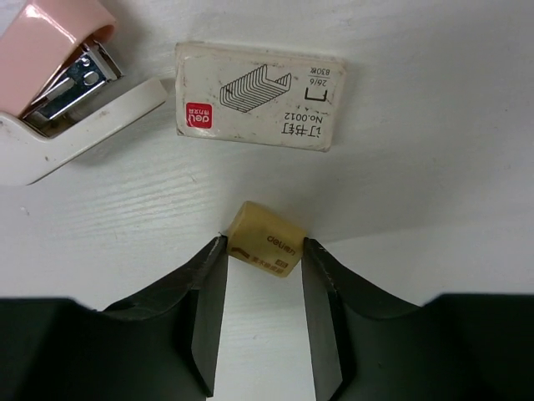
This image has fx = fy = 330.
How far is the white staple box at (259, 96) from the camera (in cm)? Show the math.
True size ≈ 5.3 cm
Edge pixels: (175, 87), (338, 105)
Size in pixels = sqrt((338 - 175)^2 + (105 - 87)^2) = 164 px
Distance from the camera = focal length * true size / size in pixels = 330 * 5.3 / 164 = 10.7 cm
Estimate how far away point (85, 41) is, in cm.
9.6
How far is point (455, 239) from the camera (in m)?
0.15
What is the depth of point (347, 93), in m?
0.12
